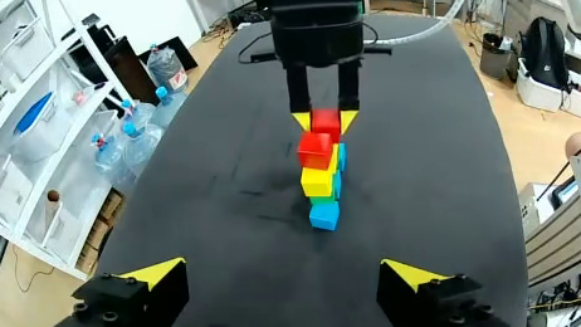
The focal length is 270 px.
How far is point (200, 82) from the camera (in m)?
0.652
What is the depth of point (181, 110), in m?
0.596
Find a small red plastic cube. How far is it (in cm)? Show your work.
Location: (315, 149)
Endpoints: (313, 167), (316, 133)
Span in pixels = √((316 − 313)² + (167 − 133)²) = 34 px
True span ≈ 3.6 cm
Distance = focal length × true span / span in pixels = 270 × 3.6 / 34 = 28.6 cm
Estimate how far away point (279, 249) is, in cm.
34.0
